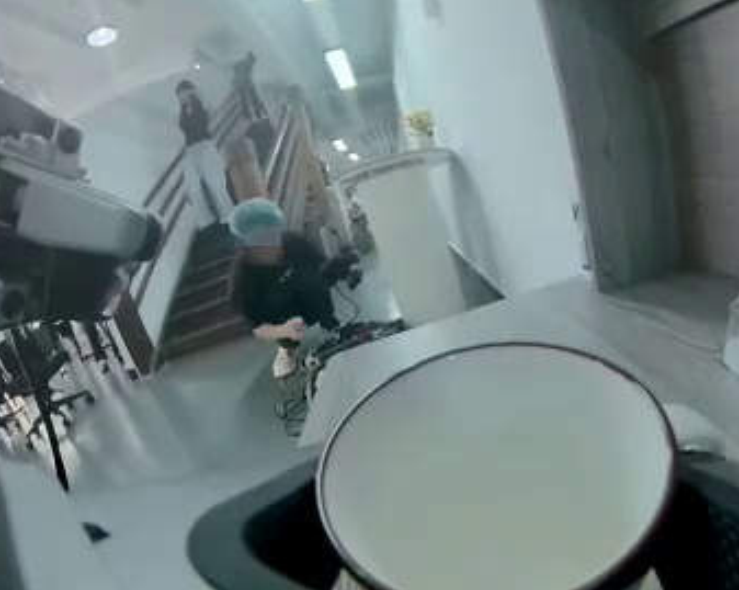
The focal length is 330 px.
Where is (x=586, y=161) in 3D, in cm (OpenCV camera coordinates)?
(21.1, -14.1, 26.9)

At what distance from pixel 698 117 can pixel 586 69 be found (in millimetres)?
132

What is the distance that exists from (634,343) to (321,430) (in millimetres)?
274

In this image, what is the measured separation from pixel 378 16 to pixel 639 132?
3511 millimetres

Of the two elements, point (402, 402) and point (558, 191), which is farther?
point (558, 191)

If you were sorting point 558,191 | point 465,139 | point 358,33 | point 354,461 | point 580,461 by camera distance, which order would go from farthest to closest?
point 358,33
point 465,139
point 558,191
point 354,461
point 580,461

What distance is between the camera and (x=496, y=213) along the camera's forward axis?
112.8cm

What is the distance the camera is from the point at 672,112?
22.7 centimetres

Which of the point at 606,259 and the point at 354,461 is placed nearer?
the point at 354,461

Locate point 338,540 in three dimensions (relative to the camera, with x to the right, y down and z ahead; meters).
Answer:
(-0.011, 0.059, 0.074)

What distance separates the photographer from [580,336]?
9.82 inches

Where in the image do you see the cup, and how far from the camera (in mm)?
[494,477], 76 mm

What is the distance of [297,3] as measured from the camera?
2.487 m

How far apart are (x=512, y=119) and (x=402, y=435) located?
2.894ft

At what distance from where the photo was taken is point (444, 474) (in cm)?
8.3

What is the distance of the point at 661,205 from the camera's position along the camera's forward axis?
0.264m

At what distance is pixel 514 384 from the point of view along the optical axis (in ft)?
0.303

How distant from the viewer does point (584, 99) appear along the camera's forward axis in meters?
0.252
